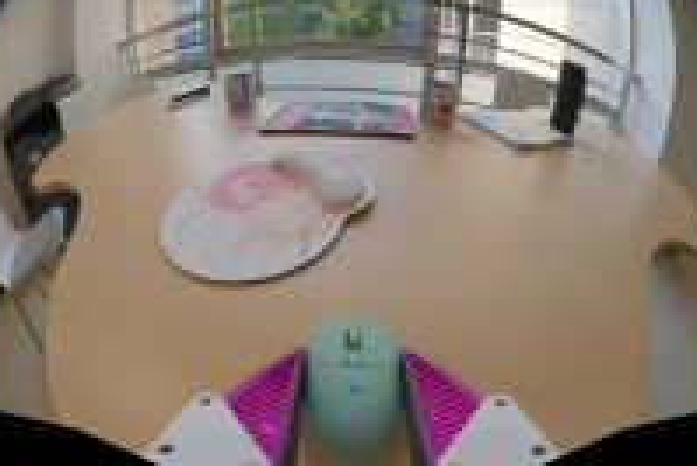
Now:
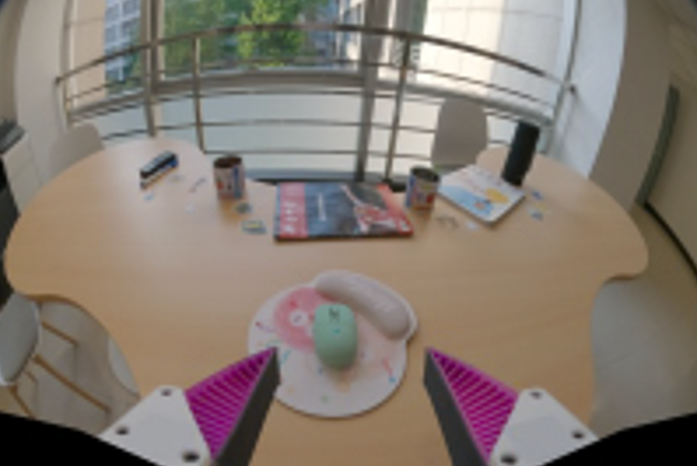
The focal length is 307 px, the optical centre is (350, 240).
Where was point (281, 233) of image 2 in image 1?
[267, 127]
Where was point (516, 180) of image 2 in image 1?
[565, 128]
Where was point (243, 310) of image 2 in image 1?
[192, 178]
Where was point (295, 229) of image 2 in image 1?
[283, 125]
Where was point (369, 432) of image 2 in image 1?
[235, 310]
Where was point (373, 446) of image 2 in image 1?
[228, 330]
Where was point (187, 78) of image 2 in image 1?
[249, 45]
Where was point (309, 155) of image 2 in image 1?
hidden
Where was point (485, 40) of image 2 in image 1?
[547, 21]
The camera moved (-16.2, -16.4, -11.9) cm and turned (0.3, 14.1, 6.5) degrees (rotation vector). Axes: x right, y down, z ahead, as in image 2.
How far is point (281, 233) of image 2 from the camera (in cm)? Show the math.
In image 1: (267, 127)
Lens distortion: too large to triangulate
Estimated depth ≈ 58.7 cm
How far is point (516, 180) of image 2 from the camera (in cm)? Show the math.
In image 1: (565, 128)
Lens distortion: too large to triangulate
Estimated depth ≈ 86.7 cm
